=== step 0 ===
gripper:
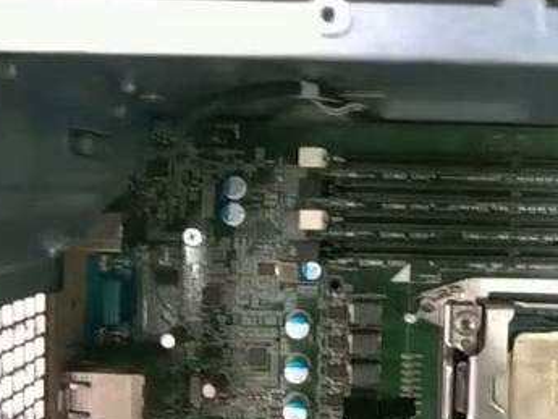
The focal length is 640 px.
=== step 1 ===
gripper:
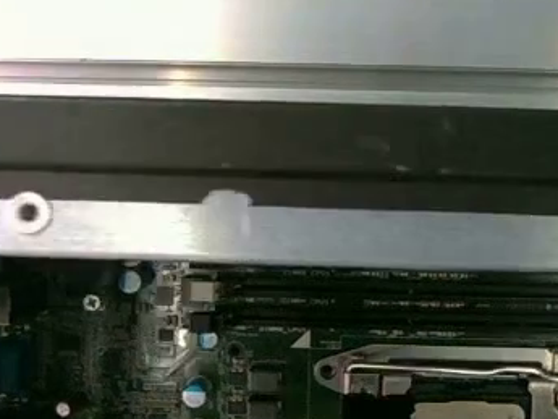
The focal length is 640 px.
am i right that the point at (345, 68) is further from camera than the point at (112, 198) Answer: Yes.
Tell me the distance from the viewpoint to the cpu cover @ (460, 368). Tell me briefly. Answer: Somewhere near 21.7 centimetres.
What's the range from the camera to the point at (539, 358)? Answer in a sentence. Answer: I'd estimate 21.5 centimetres.
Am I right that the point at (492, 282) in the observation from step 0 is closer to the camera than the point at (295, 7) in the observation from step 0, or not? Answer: No.
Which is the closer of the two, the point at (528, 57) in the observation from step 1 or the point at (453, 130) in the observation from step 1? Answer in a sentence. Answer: The point at (453, 130) in the observation from step 1 is closest.
